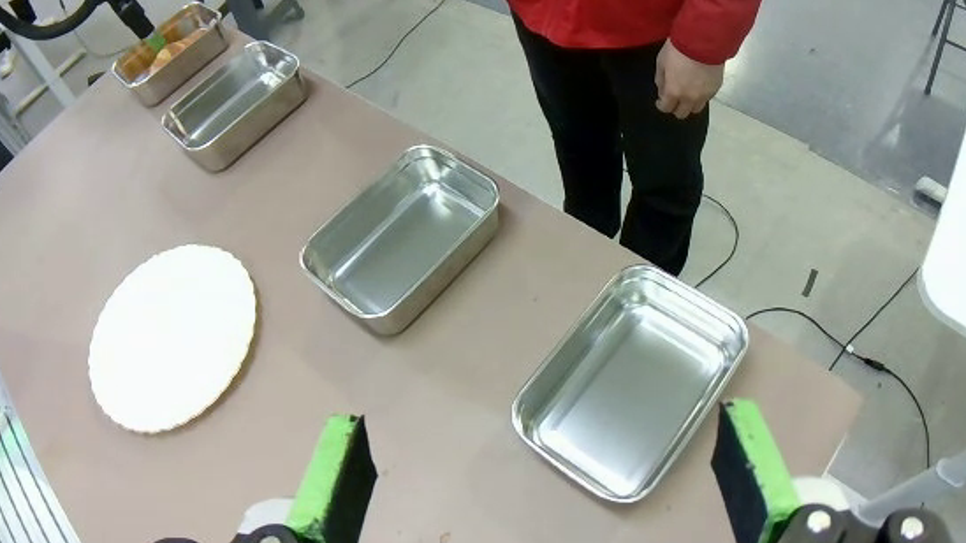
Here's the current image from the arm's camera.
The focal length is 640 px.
- What is the longest dimension of the container at column 396, row 245? (in cm) Return JSON.
- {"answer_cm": 19.0}
